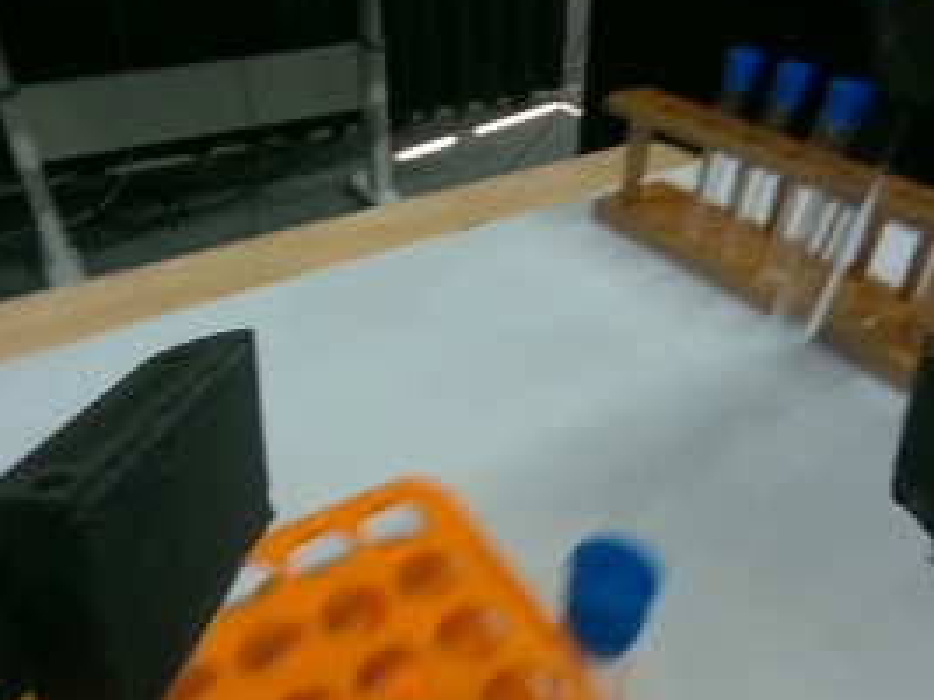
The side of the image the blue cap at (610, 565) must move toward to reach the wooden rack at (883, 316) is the right.
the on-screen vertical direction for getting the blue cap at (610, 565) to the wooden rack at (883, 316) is up
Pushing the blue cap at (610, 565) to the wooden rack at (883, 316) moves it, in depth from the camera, farther
